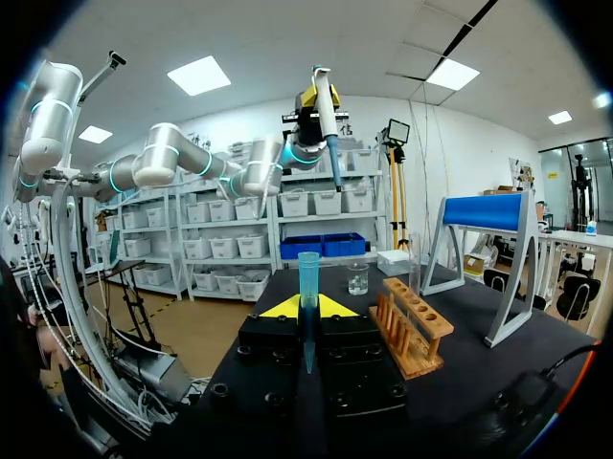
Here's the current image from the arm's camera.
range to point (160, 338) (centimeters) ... 120
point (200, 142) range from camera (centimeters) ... 250
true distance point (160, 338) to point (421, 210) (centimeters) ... 339
